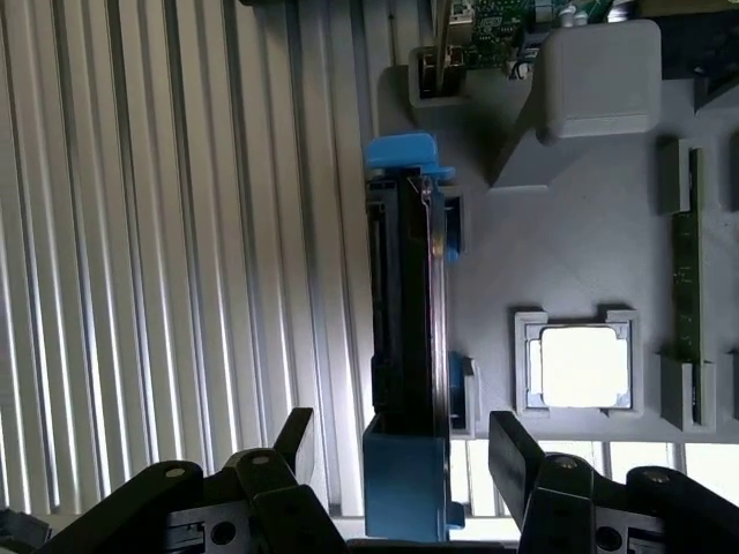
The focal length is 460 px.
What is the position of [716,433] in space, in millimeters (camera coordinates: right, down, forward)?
(179, 78, 231)

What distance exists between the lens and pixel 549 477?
3.80 inches

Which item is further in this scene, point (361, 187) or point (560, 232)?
point (361, 187)

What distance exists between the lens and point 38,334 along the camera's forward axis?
31.3cm

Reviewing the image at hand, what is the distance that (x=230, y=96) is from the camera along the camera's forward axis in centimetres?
28.3

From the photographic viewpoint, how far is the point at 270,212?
0.282 meters

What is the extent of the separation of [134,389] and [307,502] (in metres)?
0.266

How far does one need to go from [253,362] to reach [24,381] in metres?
0.172

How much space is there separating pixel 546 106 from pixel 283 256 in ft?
0.638

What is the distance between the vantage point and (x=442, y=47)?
0.627 ft

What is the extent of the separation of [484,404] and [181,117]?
0.255 m

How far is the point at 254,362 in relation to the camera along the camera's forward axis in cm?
28.9

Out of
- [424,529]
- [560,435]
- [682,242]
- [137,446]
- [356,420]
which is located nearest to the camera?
[424,529]

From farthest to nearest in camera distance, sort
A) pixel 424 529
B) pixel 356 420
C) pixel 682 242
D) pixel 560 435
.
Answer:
pixel 356 420 > pixel 560 435 > pixel 682 242 > pixel 424 529

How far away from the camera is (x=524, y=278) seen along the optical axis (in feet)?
0.830

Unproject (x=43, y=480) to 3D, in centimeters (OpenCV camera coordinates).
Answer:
(-23.1, 14.1, 31.8)

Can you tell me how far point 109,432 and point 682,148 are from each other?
15.10 inches

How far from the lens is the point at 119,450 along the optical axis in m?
0.307

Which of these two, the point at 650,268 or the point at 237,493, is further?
the point at 650,268

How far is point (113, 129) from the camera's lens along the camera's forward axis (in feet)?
0.974

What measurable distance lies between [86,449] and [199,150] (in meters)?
0.220

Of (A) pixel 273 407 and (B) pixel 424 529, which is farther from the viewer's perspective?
(A) pixel 273 407

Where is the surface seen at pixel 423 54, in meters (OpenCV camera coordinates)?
(0.026, -0.110, 0.219)
